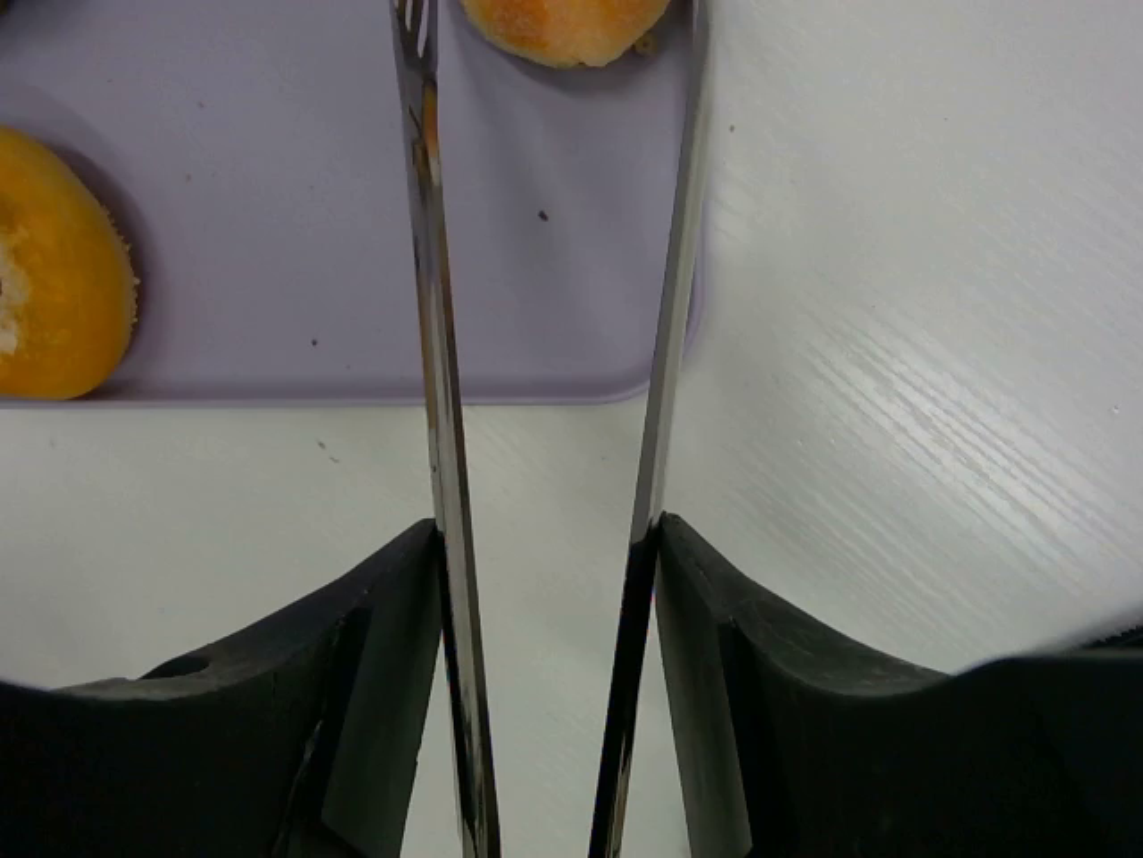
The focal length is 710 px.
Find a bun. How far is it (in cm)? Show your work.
Pixel: (65, 267)
Edges: (67, 168), (67, 397)
Apparent size = 397 - 168 = 229 px
Real size ≈ 7.7 cm
Depth = focal length * real size / apparent size = 710 * 7.7 / 229 = 23.9 cm
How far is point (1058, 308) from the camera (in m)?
0.206
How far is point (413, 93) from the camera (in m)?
0.224
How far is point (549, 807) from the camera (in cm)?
27.8
